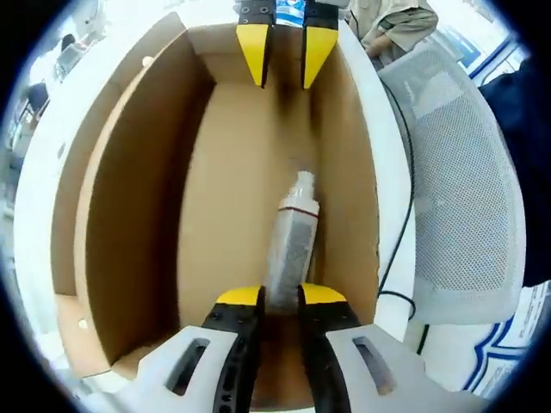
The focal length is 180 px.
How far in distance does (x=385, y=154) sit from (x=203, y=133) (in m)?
0.213

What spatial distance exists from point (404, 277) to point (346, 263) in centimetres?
13.0

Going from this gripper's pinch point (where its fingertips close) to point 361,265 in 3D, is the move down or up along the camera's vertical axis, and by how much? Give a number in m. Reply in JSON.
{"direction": "up", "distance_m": 0.019}

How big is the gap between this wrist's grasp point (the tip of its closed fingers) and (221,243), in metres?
0.056

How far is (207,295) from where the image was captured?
13.3cm

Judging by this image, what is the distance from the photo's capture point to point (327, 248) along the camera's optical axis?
5.40 inches

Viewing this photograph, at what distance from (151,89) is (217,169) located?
97 mm

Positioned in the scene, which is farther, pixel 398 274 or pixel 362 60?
pixel 362 60

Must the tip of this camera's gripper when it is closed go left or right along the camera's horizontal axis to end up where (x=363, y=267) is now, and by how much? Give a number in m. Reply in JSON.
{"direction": "right", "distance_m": 0.045}

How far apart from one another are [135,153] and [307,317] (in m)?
0.146

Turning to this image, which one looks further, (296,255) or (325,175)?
(325,175)

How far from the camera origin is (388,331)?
0.488 ft

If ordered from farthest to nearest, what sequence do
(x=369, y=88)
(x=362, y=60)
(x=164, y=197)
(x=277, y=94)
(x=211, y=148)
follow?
(x=362, y=60), (x=369, y=88), (x=277, y=94), (x=211, y=148), (x=164, y=197)

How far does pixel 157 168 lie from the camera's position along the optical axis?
0.126m

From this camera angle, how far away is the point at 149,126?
103 millimetres

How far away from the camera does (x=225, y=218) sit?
0.150 metres

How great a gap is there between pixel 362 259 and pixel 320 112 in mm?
150

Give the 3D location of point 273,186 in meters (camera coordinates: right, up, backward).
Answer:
(-0.008, 0.017, -0.163)

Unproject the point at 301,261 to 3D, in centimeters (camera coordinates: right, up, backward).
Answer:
(1.2, -3.6, -11.1)

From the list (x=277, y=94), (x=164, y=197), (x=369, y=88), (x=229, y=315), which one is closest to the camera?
(x=229, y=315)

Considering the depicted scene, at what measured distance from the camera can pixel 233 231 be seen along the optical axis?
5.86 inches

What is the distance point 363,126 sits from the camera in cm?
9.0

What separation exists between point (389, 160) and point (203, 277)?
0.242 m

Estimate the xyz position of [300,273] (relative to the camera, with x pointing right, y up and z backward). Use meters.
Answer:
(0.012, -0.043, -0.110)

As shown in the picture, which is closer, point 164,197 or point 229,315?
point 229,315

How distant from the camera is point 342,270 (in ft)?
0.354

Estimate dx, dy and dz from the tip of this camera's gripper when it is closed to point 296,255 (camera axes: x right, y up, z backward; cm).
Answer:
(1.1, 1.9, 1.4)
